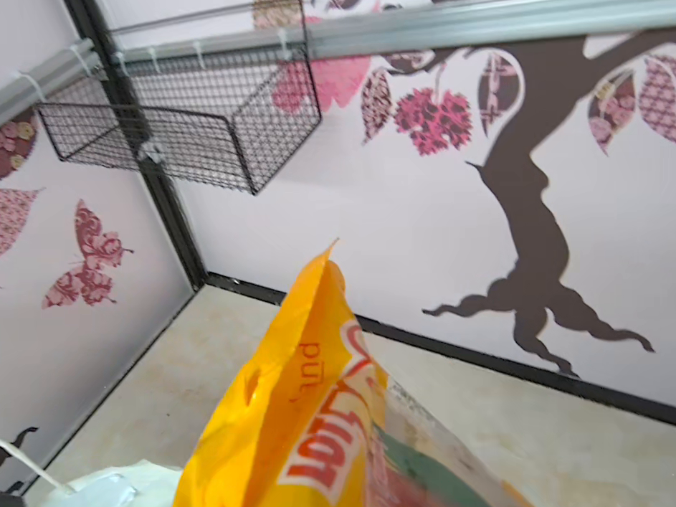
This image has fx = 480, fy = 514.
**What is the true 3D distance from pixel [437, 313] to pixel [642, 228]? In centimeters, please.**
26.4

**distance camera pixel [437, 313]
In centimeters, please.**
74.9

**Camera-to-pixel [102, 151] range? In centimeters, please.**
70.9

